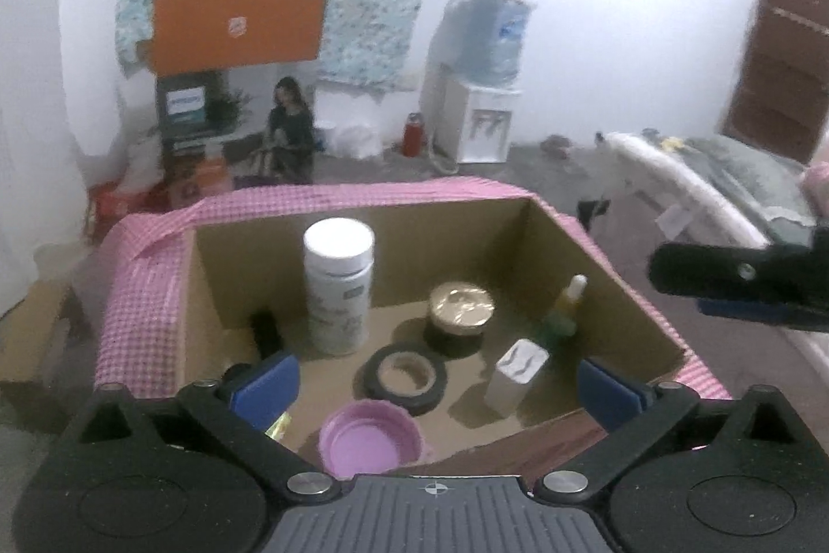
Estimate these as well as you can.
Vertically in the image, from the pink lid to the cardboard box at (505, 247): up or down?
Up.

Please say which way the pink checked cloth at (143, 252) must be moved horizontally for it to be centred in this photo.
Right.

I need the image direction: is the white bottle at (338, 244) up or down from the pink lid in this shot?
Up.

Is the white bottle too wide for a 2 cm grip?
Yes.

